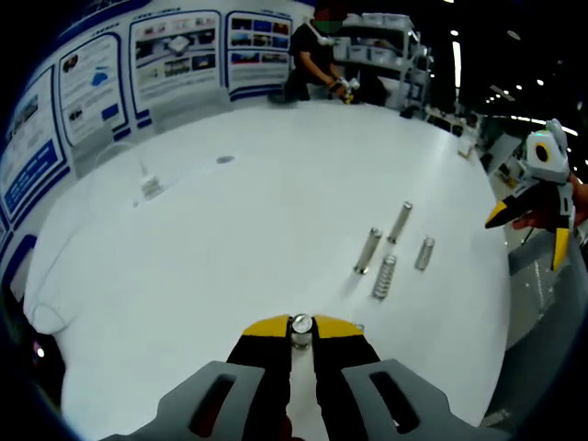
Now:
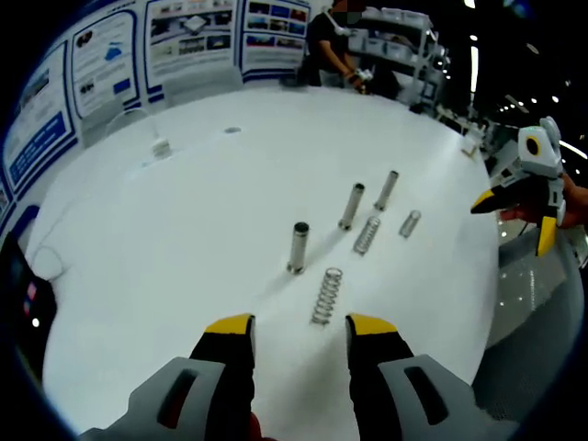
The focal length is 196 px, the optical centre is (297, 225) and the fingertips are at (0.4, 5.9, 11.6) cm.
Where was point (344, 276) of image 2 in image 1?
[365, 324]
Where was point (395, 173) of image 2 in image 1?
[408, 204]
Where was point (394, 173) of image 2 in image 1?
[407, 204]
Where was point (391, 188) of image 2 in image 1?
[405, 220]
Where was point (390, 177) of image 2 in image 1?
[403, 210]
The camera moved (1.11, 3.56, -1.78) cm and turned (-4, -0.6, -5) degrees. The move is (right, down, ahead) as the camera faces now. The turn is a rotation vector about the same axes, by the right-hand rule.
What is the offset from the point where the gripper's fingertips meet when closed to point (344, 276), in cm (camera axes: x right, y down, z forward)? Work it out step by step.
In image 1: (365, 324)
Lens distortion: too large to triangulate
Depth by eye ≈ 17.8 cm
Right of the camera ≈ 4.5 cm
Down from the camera ≈ 4.8 cm
Offset = (right, down, depth) − fingertips = (4.5, 4.8, 17.8) − (0.4, 5.9, 11.6) = (4.1, -1.1, 6.2) cm
Would closing now pinch that exact spot? no
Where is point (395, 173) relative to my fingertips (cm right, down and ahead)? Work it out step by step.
In image 1: (408, 204)
Lens distortion: too large to triangulate
Depth by eye ≈ 20.9 cm
Right of the camera ≈ 11.9 cm
Down from the camera ≈ -6.3 cm
Offset = (right, down, depth) − fingertips = (11.9, -6.3, 20.9) − (0.4, 5.9, 11.6) = (11.5, -12.2, 9.3) cm
Would closing now pinch that exact spot? no
